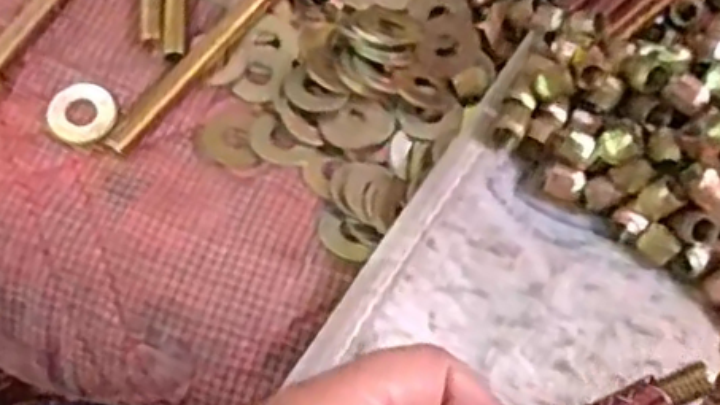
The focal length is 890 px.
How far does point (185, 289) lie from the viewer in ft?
0.95

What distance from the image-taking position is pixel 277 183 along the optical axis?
0.32 meters

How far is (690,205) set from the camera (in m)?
0.31

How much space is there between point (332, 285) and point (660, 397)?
11.5 centimetres

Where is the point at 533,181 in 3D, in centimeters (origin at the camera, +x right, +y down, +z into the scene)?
(6.2, -0.7, 32.0)

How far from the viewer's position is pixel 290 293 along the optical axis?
293mm

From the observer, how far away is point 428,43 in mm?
346

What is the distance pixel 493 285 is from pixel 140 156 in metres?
0.13

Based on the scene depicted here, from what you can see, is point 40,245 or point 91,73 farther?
point 91,73

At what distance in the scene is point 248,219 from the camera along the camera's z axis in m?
0.30

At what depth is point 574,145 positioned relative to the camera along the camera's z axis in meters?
0.31

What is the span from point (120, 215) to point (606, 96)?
0.580ft

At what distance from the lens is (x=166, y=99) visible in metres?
0.32

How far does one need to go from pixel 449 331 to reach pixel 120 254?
0.367 feet

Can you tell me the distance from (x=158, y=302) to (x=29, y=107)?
8.9cm

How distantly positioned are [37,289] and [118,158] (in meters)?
0.05

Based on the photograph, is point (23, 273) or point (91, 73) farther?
point (91, 73)

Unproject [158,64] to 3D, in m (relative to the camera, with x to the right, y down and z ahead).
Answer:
(-0.075, -0.052, 0.329)

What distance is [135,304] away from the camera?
11.39 inches

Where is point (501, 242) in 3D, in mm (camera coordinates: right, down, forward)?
(48, 13, 301)
